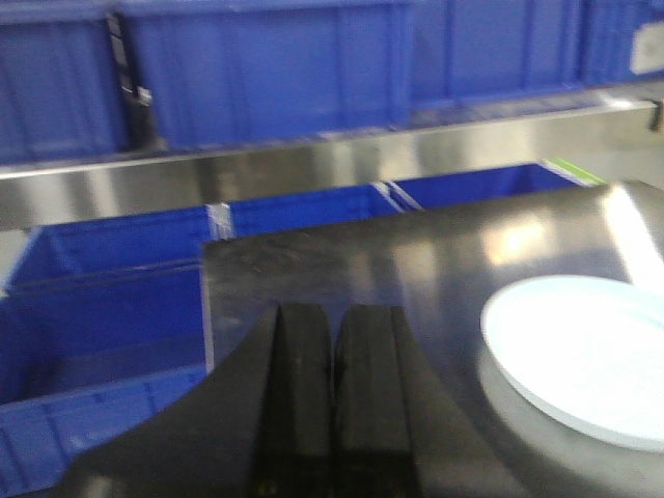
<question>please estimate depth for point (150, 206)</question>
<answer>It's roughly 57.2 cm from the lens.</answer>
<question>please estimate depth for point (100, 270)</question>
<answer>It's roughly 132.1 cm from the lens.</answer>
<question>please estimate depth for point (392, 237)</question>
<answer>It's roughly 58.8 cm from the lens.</answer>
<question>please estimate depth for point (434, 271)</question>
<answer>It's roughly 51.9 cm from the lens.</answer>
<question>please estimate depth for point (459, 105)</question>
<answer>It's roughly 78.5 cm from the lens.</answer>
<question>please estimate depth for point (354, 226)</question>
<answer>It's roughly 61.2 cm from the lens.</answer>
